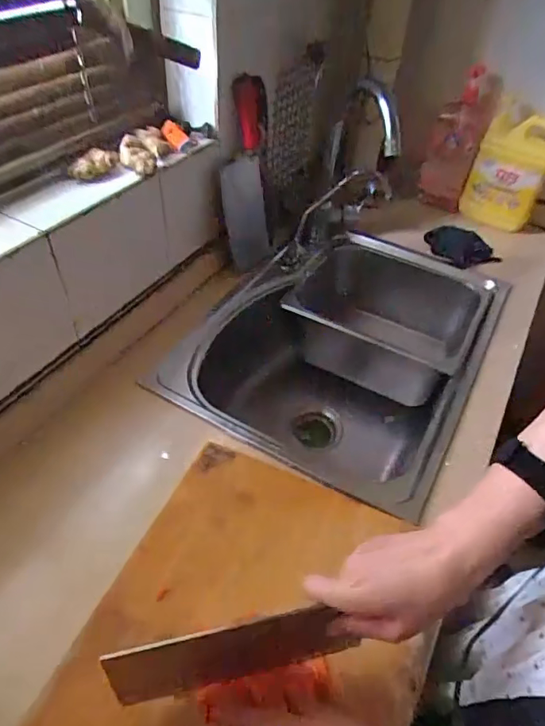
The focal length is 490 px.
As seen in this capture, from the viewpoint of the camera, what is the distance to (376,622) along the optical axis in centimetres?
36.8

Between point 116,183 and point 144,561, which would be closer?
point 144,561

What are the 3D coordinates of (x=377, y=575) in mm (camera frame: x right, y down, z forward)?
(80, 162, 376)

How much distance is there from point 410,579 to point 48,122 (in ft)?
2.069

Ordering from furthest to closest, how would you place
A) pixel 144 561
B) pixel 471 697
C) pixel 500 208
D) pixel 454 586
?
pixel 500 208 > pixel 144 561 > pixel 471 697 > pixel 454 586

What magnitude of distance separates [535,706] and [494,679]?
0.059 m

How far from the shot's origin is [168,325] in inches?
30.62

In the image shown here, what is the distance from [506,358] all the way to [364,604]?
542 millimetres

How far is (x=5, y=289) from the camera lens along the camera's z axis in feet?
1.879

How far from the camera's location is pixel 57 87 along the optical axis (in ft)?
1.927

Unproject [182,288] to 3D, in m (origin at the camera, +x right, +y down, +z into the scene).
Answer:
(-0.150, -0.124, 0.819)

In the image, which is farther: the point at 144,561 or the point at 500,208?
the point at 500,208

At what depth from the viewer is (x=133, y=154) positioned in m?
0.677

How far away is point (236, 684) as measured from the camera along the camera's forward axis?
0.430m

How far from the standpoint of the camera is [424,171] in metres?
1.075

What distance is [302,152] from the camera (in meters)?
1.025

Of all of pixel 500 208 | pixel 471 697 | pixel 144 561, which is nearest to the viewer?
pixel 471 697

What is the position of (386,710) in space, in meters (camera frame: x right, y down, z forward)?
(0.103, 0.313, 0.443)

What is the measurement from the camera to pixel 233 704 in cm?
41.7

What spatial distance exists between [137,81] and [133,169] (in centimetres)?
13.3

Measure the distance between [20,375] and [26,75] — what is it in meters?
0.351

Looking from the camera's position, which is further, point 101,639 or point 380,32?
point 380,32

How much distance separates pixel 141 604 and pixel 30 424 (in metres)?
0.278
